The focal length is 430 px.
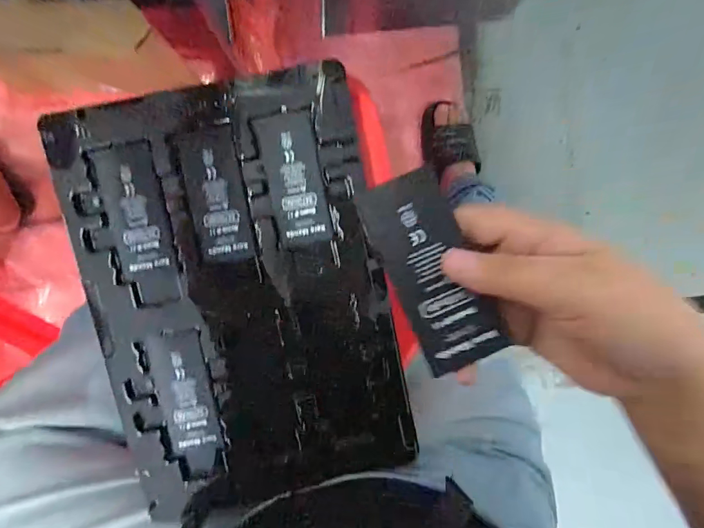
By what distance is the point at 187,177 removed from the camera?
1.069 feet

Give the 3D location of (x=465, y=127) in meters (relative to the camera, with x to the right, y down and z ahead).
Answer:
(0.215, -0.260, 0.813)

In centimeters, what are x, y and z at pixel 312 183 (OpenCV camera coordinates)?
(-3.1, -6.3, 33.2)

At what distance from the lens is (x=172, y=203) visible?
32.8cm

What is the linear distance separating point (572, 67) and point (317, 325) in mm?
882

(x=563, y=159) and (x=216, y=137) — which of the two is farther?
(x=563, y=159)

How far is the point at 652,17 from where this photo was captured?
35.53 inches

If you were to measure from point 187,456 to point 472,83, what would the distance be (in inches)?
32.02

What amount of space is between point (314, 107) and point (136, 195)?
0.15m

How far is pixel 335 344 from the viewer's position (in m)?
0.35

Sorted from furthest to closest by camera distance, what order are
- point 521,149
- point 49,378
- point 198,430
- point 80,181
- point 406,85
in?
point 521,149 → point 406,85 → point 49,378 → point 198,430 → point 80,181

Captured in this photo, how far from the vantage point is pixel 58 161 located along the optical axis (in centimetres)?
31.3

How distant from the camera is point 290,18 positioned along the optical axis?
75.5cm

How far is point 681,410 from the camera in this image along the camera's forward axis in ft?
0.66

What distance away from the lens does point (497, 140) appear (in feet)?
3.38

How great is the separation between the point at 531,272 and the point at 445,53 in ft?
2.56

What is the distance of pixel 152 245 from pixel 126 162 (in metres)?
0.06

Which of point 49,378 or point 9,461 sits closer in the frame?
point 9,461

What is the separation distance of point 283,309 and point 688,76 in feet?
3.44

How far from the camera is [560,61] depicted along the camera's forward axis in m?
0.91

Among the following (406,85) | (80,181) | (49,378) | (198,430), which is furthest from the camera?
(406,85)

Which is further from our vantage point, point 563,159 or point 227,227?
point 563,159

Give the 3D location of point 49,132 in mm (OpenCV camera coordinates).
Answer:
(-218, -95, 309)
